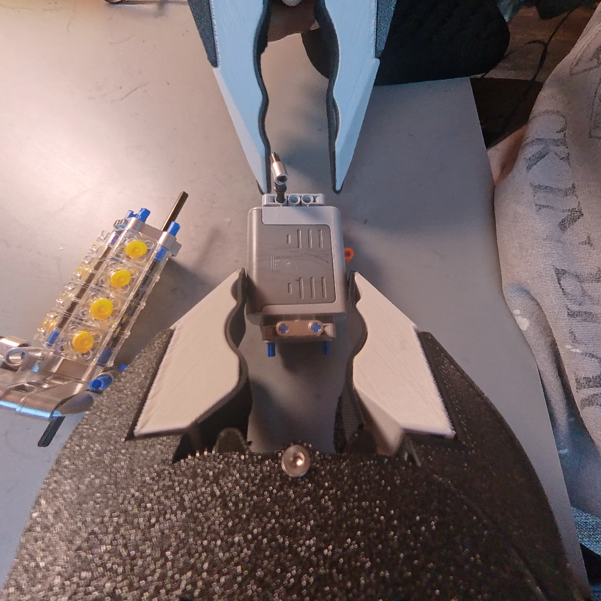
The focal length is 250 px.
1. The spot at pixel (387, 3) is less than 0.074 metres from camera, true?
No.
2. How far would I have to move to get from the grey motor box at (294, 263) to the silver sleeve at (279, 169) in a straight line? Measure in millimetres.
Close to 49 millimetres.
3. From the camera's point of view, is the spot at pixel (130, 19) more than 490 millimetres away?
No.
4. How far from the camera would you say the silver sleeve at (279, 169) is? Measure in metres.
0.130 metres, roughly.
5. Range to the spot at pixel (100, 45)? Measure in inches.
It's roughly 8.6 inches from the lens.
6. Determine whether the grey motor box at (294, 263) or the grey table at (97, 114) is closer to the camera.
The grey motor box is nearer the lens.
